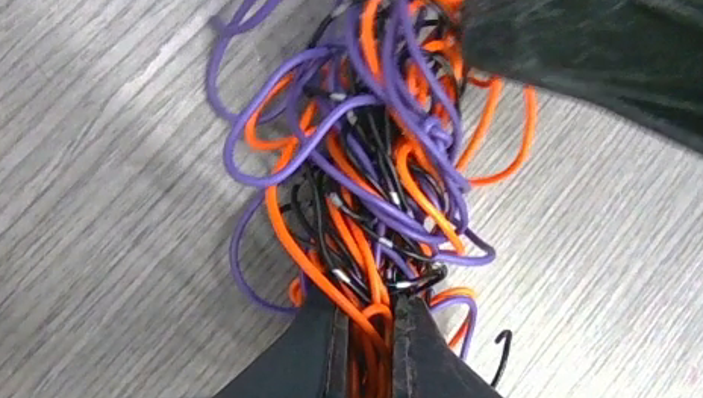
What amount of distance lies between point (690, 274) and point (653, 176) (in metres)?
0.041

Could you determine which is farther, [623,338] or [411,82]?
[623,338]

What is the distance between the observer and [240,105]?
0.152 metres

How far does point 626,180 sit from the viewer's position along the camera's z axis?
0.204 meters

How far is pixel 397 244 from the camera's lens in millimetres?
137

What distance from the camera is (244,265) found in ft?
0.512

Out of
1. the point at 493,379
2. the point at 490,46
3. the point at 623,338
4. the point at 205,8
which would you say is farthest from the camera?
the point at 623,338

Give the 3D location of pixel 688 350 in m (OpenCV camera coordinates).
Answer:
(0.121, 0.054, 0.225)

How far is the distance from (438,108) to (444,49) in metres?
0.013

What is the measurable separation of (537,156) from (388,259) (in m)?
0.073

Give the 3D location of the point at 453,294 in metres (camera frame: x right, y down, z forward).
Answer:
(0.026, 0.024, 0.164)

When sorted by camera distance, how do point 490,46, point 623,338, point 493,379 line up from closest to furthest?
point 490,46 < point 493,379 < point 623,338

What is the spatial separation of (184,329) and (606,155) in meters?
0.134

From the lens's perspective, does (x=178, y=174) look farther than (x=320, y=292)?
Yes

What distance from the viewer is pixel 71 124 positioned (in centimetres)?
13.8

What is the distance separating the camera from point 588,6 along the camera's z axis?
110mm

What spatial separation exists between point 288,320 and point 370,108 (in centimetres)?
5.8

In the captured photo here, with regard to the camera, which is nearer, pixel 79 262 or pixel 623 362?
pixel 79 262

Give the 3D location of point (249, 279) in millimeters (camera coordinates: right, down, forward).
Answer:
(-24, 19, 157)

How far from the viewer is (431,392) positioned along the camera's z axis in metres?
0.088

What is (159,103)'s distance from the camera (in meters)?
0.144

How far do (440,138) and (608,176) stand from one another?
89 millimetres

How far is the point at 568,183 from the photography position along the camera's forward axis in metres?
0.194
